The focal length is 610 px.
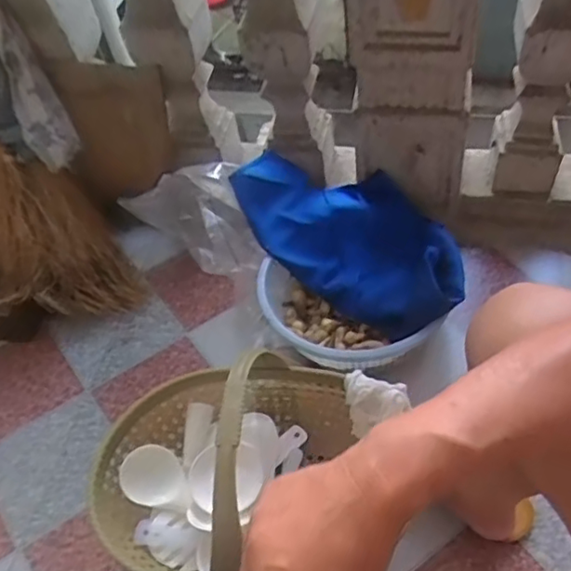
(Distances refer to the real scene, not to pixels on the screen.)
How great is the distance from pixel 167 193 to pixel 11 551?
614mm

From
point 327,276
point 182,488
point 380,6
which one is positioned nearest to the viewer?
point 182,488

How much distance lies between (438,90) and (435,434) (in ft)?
2.484

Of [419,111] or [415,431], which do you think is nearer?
[415,431]

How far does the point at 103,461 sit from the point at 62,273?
396 millimetres

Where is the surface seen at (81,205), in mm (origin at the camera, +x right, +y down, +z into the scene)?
(-351, -132, 1162)

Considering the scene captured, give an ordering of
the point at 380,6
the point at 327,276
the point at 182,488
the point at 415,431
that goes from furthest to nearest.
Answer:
the point at 327,276, the point at 380,6, the point at 182,488, the point at 415,431

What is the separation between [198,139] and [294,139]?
0.176 meters

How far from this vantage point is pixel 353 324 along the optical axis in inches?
40.09

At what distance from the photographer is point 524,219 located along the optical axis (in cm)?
107.9

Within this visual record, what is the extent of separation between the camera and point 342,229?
1.100m

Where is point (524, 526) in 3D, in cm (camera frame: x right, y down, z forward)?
(33.1, 33.3, 76.5)

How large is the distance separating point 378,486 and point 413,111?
2.596 feet

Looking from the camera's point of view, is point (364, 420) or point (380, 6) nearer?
point (364, 420)

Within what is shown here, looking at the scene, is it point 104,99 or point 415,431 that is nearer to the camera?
point 415,431

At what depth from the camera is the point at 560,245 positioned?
108.0cm

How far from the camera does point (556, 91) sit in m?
0.940

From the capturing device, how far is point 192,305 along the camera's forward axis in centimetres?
115.6

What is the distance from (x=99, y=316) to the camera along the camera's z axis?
112.1 centimetres

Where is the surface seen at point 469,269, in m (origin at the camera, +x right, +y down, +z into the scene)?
(0.350, -0.027, 1.112)

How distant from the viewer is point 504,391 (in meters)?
0.347

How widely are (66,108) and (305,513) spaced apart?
1000mm

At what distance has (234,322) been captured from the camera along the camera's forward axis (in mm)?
1098
